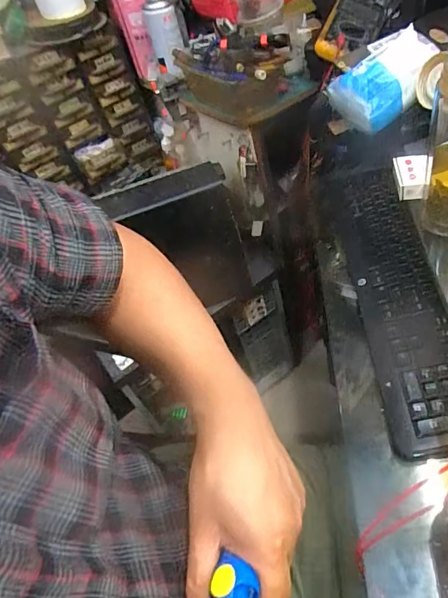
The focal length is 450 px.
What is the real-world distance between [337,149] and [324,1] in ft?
1.117

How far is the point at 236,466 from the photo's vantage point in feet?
1.128

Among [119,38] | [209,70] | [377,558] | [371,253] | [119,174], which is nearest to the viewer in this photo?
[377,558]

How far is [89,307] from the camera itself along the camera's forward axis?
0.389 meters

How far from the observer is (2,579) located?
0.247 m

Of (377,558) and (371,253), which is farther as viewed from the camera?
(371,253)

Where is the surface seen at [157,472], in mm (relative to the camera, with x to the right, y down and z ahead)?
(-49, 142, 405)

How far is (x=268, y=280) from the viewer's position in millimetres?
999

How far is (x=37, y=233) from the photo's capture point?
1.093 ft

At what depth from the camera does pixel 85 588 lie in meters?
0.286

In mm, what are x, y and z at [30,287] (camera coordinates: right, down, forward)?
(-124, -11, 330)

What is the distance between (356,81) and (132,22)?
18.80 inches

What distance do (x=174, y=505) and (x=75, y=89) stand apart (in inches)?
28.69

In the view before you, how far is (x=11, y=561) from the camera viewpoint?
0.817ft

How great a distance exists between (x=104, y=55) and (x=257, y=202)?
1.217ft

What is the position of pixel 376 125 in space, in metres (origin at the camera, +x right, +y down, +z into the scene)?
(0.199, -0.226, 0.535)

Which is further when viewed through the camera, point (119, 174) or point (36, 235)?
point (119, 174)

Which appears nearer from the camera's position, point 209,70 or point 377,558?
point 377,558

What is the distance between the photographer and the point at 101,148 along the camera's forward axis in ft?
2.855

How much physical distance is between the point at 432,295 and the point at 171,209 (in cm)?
44.1

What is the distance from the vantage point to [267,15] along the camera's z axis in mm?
680

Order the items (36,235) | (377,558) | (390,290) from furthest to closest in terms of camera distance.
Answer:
(390,290) → (377,558) → (36,235)

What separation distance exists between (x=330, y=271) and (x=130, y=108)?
515 millimetres
